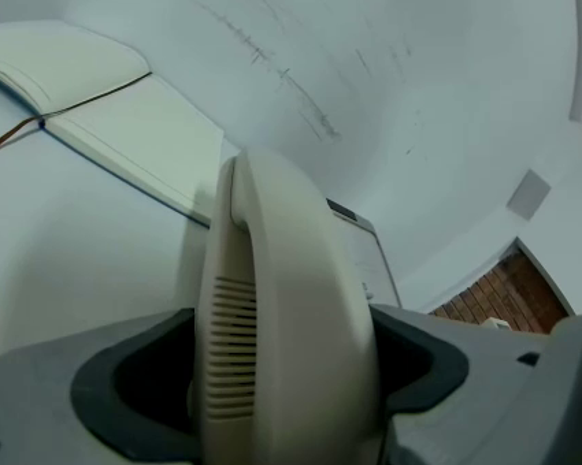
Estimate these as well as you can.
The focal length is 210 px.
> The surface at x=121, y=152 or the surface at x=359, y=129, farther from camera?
the surface at x=359, y=129
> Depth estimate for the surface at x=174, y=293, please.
~114 mm
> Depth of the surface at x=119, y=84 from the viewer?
~138 mm
